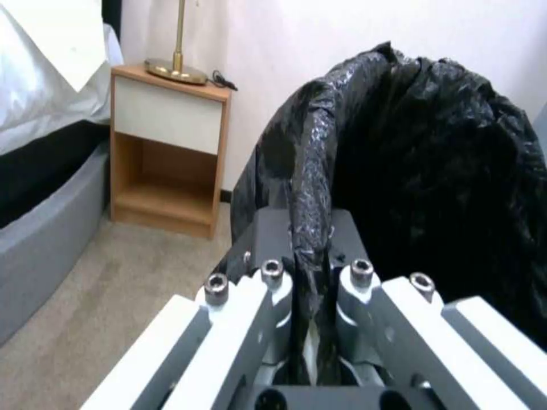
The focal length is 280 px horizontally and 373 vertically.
Operator: depth from camera for the spot at pixel column 105, row 295
1) 80.5 cm
2) 135.8 cm
Robot: 1
Operator: Relative to the spot at pixel column 336, row 129, how far back does the spot at pixel column 219, row 18 sit?
1) 55.6 cm
2) 110.5 cm
Robot: 2
Operator: Identify the one closer to the camera: the spot at pixel column 501, row 148 or the spot at pixel column 120, row 118.
1) the spot at pixel column 120, row 118
2) the spot at pixel column 501, row 148
Robot: 2
Operator: How far into the scene is the spot at pixel column 74, row 347, counting from the camera?
1) 182.1 cm
2) 66.2 cm
3) 302.2 cm
4) 109.8 cm
Robot: 2
Operator: Can you measure the spot at pixel column 336, row 129 to the spot at pixel column 120, row 118?
1) 105.7 cm
2) 190.6 cm
3) 343.7 cm
4) 619.8 cm
Robot: 1
Operator: Let me know the depth of the spot at pixel column 204, row 132.
1) 46.5 cm
2) 68.8 cm
3) 101.9 cm
Robot: 3
